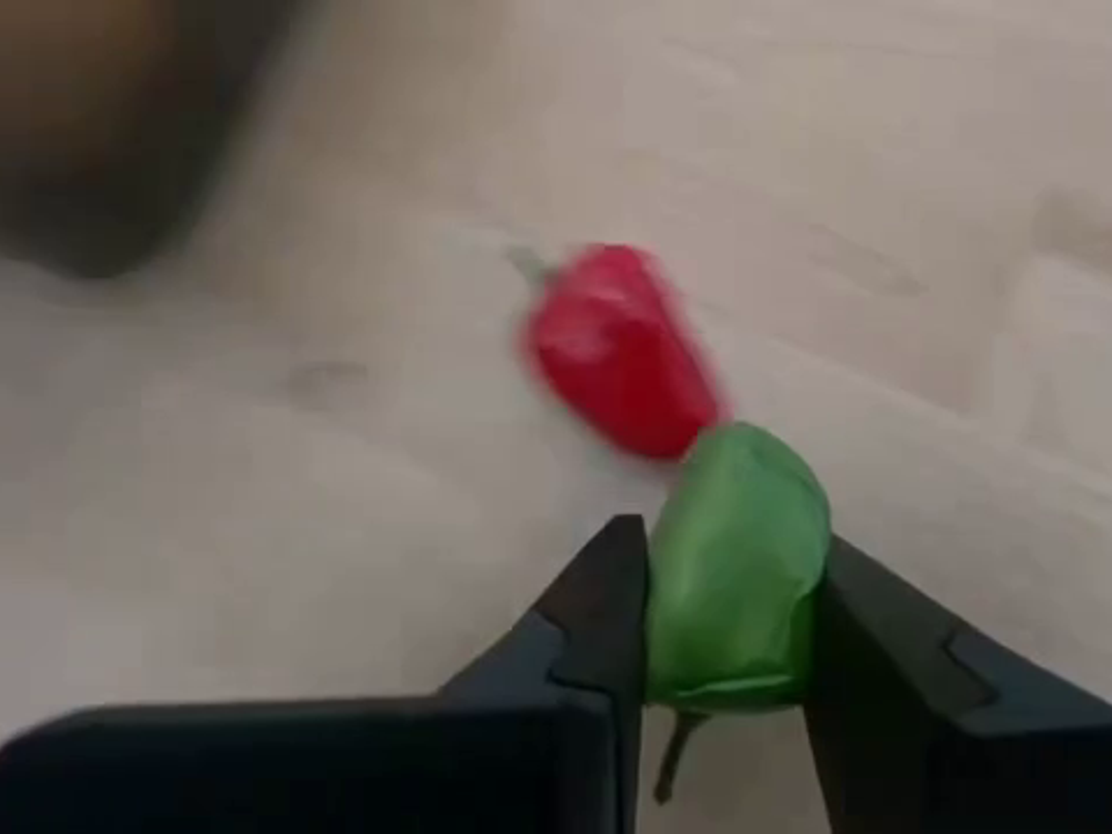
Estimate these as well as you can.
Query: Which side of the photo, bottom or top, should a crop start from so that the green pepper at x=740, y=540 disappears before the red pepper at x=605, y=339?
Result: bottom
Query: If objects in the photo were listed from top to bottom, which of the green pepper at x=740, y=540 or the red pepper at x=605, y=339 would come earlier?
Result: the red pepper
Query: Would the green pepper at x=740, y=540 mostly fit inside a crop of the image's right half?
Result: yes
